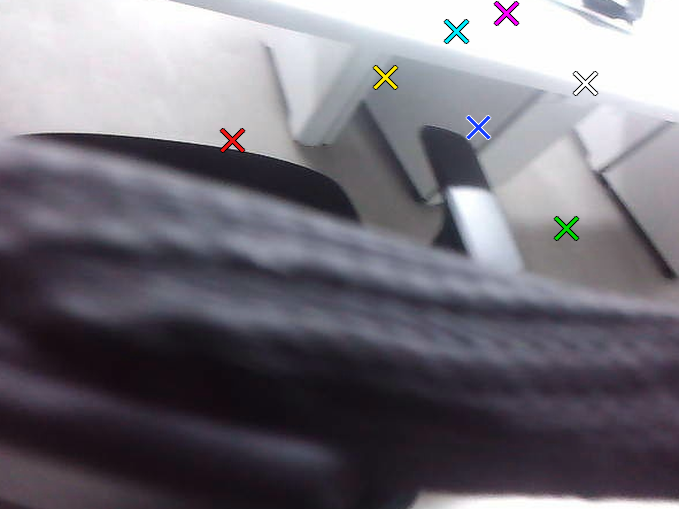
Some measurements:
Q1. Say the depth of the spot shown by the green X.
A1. 1.991 metres

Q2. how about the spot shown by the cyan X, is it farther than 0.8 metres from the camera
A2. no

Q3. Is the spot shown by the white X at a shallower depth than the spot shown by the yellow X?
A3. yes

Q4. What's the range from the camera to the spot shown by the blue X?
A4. 1.379 metres

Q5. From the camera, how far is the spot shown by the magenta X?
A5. 0.652 metres

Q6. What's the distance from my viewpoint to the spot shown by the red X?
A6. 1.355 metres

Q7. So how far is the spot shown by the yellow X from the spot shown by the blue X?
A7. 0.371 metres

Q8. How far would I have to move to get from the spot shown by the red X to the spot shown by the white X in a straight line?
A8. 0.907 metres

